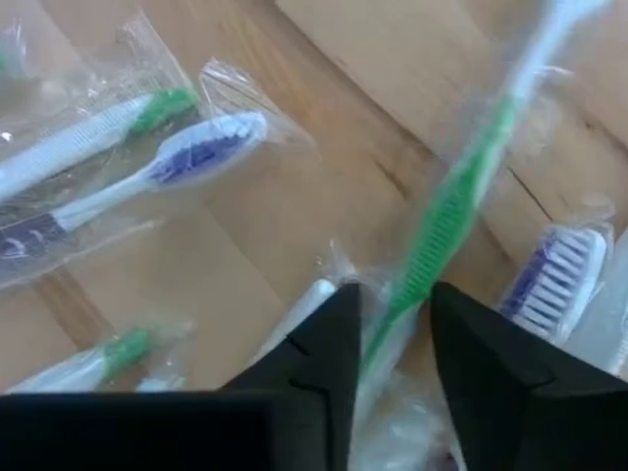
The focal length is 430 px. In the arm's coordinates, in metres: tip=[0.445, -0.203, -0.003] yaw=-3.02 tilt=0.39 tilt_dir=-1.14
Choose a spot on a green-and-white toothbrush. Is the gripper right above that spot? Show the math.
Green-and-white toothbrush: at (452, 215)
Where the gripper would land: (405, 306)
Offset right in the image ≈ 0.011 m
Offset up in the image ≈ 0.023 m
Image right, in the arm's axes = (cos(yaw), sin(yaw)) = (cos(-3.02), sin(-3.02)) = (-0.993, -0.121)
Image up, in the arm's axes = (-sin(yaw), cos(yaw)) = (0.121, -0.993)
Move = offset right × image right + offset up × image up = 0.011 × (-0.993, -0.121) + 0.023 × (0.121, -0.993) = (-0.008, -0.024) m
Goal = tip + move = (0.445, -0.203) + (-0.008, -0.024) = (0.437, -0.227) m
Length of the move = √((-0.008)² + (-0.024)²) = 0.025 m
Lined up (within 0.02 m)? 0.025 ≥ 0.02, so no
